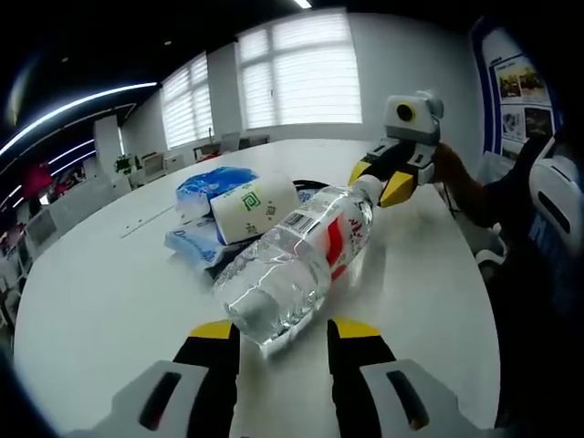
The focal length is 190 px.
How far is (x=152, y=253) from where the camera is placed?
0.234 metres

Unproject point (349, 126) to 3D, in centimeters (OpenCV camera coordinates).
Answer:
(68.7, -121.4, 194.1)

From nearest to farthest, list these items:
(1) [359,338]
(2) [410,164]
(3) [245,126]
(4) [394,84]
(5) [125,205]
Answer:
(1) [359,338] → (2) [410,164] → (5) [125,205] → (4) [394,84] → (3) [245,126]

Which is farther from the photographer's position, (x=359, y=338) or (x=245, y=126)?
(x=245, y=126)

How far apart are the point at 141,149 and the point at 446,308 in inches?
259.75

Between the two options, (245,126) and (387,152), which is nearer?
(387,152)

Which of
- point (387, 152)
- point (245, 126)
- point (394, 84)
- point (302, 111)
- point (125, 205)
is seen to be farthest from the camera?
point (245, 126)

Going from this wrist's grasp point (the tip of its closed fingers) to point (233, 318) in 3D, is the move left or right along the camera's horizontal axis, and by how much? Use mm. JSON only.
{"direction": "left", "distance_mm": 27}

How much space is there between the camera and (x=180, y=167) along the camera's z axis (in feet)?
9.436

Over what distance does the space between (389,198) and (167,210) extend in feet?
1.414

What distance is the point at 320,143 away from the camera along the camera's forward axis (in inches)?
47.02

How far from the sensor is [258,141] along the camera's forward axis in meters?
2.328

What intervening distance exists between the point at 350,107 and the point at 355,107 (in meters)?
0.055

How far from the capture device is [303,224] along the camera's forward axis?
0.125 meters

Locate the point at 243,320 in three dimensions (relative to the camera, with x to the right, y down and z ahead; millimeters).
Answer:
(-24, 45, 89)

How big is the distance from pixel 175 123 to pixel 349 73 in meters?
3.643

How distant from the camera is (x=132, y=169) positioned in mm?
2316

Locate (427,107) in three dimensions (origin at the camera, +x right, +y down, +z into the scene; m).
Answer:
(0.169, -0.152, 0.155)

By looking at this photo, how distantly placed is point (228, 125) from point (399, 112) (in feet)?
10.238

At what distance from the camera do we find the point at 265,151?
1.050m

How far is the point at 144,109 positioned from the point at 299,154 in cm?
571.7

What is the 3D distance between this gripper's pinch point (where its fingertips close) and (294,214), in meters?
0.062

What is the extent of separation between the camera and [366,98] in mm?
1673

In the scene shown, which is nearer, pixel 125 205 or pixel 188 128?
pixel 125 205

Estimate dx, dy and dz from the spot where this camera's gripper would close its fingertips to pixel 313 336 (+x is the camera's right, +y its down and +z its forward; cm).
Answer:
(2.0, 2.7, 0.3)

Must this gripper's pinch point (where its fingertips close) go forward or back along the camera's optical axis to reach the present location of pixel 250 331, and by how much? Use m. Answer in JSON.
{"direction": "back", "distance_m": 0.034}

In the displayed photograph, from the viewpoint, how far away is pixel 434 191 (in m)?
0.370
